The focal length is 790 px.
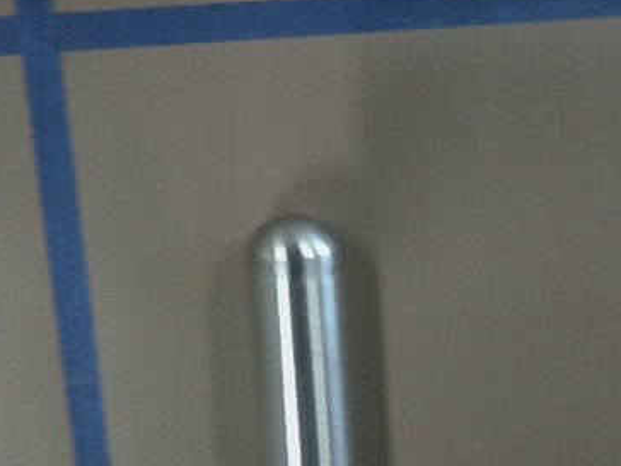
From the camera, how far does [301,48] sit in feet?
0.665

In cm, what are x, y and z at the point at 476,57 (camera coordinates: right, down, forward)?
(4.4, -4.6, 20.6)

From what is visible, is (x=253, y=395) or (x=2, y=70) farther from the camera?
(x=253, y=395)

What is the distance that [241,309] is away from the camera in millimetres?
217

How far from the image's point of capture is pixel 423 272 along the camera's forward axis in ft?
0.716

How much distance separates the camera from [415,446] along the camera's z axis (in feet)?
0.752

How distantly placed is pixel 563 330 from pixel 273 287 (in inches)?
3.30

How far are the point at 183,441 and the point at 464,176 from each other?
0.106 m

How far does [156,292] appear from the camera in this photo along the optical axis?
0.703 ft

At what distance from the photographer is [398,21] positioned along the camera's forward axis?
20.3cm

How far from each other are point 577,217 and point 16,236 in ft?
0.493

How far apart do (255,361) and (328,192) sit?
0.050m

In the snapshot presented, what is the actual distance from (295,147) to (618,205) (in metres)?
0.089

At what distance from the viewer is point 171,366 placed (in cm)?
21.9

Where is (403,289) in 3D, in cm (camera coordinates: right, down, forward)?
(2.5, 1.5, 21.9)

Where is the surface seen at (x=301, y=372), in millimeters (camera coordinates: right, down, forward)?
(-2, 35, 205)

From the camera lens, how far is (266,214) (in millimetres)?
212

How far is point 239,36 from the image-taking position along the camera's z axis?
0.201 metres

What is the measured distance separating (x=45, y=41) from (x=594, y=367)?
17.3 centimetres

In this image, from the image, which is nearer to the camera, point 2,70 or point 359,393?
point 2,70
